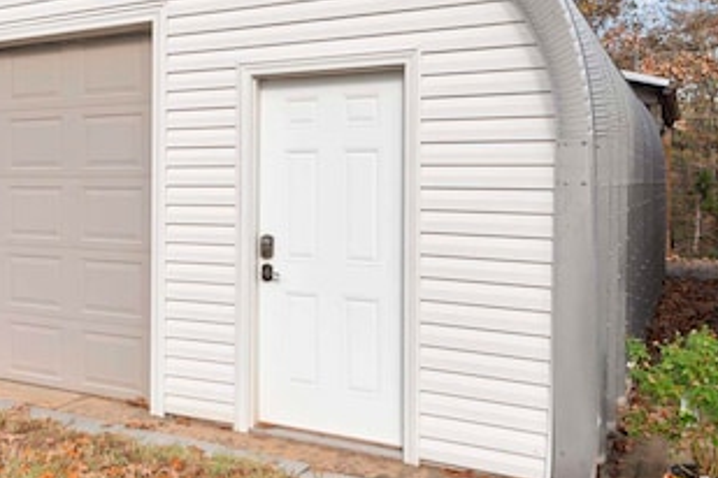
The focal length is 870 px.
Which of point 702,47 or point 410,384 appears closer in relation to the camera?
point 410,384

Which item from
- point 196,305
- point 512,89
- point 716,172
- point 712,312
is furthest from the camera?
point 716,172

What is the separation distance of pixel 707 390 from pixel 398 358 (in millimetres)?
1445

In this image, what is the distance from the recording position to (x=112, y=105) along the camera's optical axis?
5.45 meters

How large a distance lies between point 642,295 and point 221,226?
13.3ft

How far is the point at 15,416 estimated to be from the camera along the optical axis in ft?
16.7

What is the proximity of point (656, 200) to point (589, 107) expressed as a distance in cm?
620

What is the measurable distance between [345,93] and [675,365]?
205cm

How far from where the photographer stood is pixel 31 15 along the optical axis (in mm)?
5520

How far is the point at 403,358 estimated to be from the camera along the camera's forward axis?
4659mm

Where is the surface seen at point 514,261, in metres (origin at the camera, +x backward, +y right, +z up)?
(-4.39, 0.72, -0.09)

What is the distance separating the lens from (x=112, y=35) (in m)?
5.42

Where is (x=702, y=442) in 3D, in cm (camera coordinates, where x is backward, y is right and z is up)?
(-418, 146, -87)

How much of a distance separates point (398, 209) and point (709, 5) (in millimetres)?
17254

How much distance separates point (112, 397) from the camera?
5.56 metres

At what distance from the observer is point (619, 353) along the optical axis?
18.3 ft

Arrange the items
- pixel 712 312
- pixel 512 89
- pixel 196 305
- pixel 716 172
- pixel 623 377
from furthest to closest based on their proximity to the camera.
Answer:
1. pixel 716 172
2. pixel 712 312
3. pixel 623 377
4. pixel 196 305
5. pixel 512 89

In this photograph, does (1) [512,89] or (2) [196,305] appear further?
(2) [196,305]

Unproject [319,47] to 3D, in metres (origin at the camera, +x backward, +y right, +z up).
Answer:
(-4.70, -0.22, 1.05)

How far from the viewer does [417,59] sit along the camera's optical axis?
4473 millimetres

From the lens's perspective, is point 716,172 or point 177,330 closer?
point 177,330

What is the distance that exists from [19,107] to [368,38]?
2.69 metres

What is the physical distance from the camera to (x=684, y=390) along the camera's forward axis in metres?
4.03
